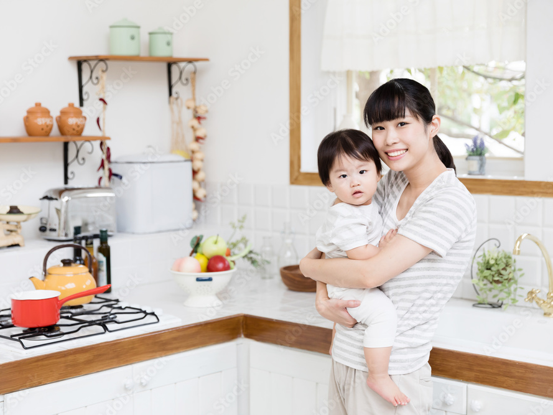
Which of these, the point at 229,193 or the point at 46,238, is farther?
the point at 229,193

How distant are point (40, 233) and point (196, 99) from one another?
1035 millimetres

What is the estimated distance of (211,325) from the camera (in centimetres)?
224

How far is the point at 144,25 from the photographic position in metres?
3.16

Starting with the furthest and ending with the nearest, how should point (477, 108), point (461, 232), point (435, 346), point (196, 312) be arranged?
1. point (477, 108)
2. point (196, 312)
3. point (435, 346)
4. point (461, 232)

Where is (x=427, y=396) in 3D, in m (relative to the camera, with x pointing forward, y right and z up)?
(1.69, 0.37, -0.47)

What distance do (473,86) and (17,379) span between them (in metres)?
2.06

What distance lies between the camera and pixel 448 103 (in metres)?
2.87

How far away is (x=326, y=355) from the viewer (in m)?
2.16

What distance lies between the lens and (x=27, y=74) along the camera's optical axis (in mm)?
2712

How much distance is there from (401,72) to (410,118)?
1.41 metres

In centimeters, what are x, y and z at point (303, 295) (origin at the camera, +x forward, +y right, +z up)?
(263, 10, -34)

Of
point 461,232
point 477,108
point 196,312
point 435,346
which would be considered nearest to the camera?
point 461,232

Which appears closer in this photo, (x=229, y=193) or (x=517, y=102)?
(x=517, y=102)

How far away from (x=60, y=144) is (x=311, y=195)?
109cm

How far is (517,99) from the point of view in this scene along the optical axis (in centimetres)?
270

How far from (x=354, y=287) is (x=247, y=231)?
61.7 inches

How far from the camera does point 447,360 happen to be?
6.18 ft

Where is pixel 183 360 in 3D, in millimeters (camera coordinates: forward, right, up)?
(2176, -296, -489)

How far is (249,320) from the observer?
232 cm

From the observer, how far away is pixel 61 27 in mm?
2824

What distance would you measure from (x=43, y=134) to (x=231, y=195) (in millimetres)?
926

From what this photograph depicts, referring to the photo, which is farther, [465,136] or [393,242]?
[465,136]
